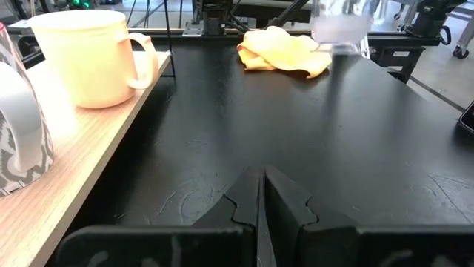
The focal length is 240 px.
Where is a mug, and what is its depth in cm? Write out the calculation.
Position in the image: (83, 36)
Edges: (54, 70), (134, 33)
Size in the image = sqrt((134 - 54)^2 + (70 - 33)^2) = 88 px
True size ≈ 8.6 cm
Distance = focal length * true size / size in the image = 240 * 8.6 / 88 = 23.5 cm
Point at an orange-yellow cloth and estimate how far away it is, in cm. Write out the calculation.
Position in the image: (272, 50)
Edges: (239, 44), (330, 57)
Size in the image = sqrt((330 - 239)^2 + (57 - 44)^2) = 92 px
True size ≈ 19.3 cm
Distance = focal length * true size / size in the image = 240 * 19.3 / 92 = 50.3 cm
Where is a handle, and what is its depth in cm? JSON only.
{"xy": [18, 104], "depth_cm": 12.9}
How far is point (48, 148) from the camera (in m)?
0.19
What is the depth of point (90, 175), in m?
0.19
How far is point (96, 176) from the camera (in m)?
0.20
